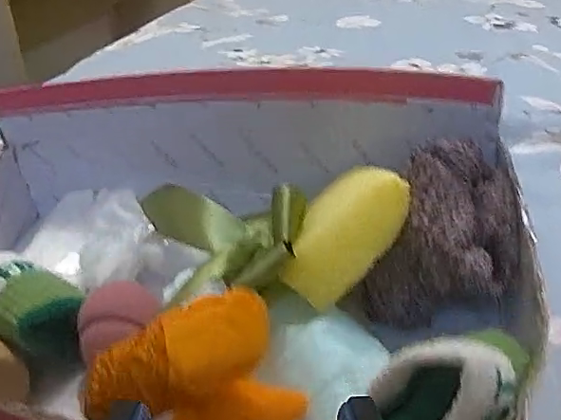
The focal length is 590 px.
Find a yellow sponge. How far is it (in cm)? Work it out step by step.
Pixel: (354, 219)
Edge pixels: (292, 289), (396, 174)
Span in pixels = sqrt((396 - 292)^2 + (289 - 174)^2) = 155 px
True span ≈ 5.7 cm
Distance from the camera = focal length * true span / span in pixels = 590 * 5.7 / 155 = 21.7 cm
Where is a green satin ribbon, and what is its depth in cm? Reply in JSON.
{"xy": [249, 248], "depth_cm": 22.2}
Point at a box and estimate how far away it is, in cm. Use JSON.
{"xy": [238, 133], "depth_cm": 28.4}
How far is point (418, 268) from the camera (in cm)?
21.1
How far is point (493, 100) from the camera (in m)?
0.227
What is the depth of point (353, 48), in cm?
56.3
